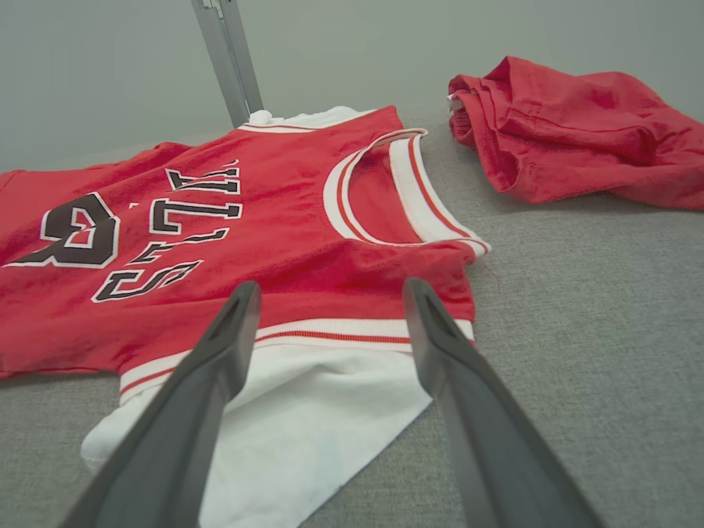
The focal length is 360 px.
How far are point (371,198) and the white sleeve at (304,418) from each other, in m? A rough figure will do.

0.15 m

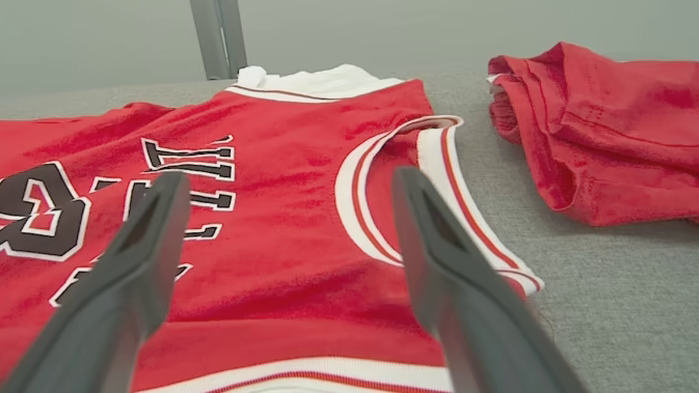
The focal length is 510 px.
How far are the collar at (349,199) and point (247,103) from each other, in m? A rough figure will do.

0.14 m

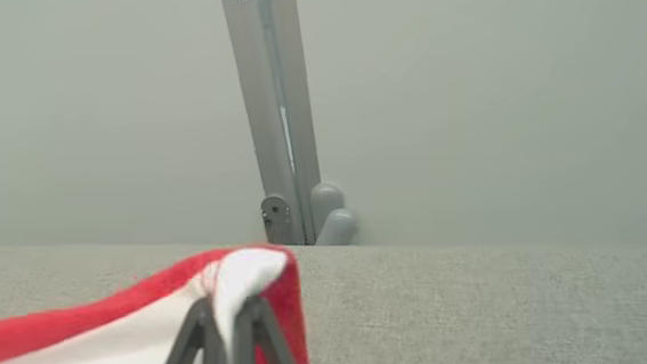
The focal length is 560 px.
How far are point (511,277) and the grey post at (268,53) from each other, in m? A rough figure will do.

0.40 m

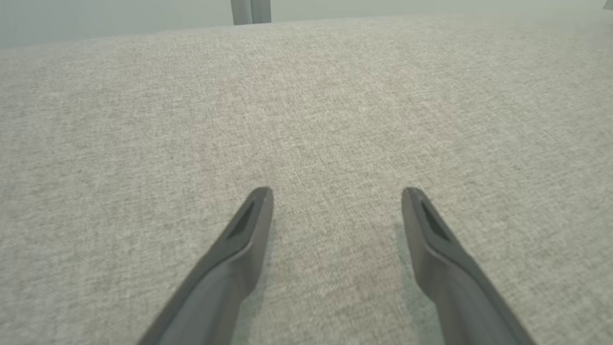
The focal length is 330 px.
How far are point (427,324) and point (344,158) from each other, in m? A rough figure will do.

0.07 m

